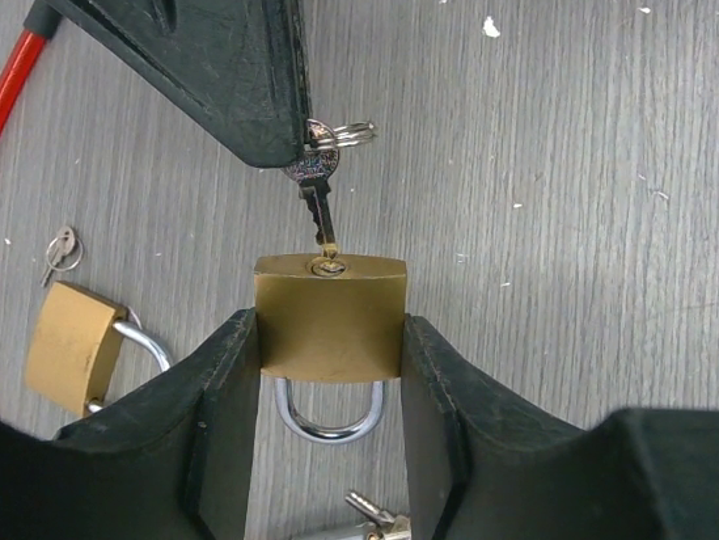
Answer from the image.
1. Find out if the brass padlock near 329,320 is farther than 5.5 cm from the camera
Yes
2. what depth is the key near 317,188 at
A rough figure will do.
13 cm
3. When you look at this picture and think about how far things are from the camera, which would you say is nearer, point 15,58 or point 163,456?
Point 163,456
